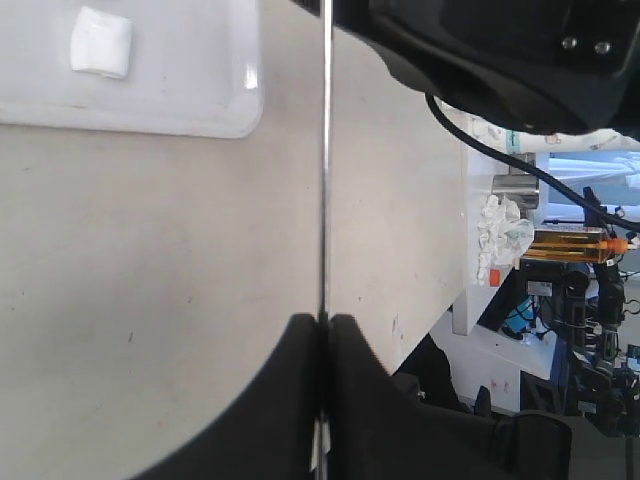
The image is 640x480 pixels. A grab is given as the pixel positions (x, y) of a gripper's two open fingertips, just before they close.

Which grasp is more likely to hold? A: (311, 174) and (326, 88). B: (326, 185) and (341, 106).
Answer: A

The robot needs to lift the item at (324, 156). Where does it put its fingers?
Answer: [[307, 136], [331, 101]]

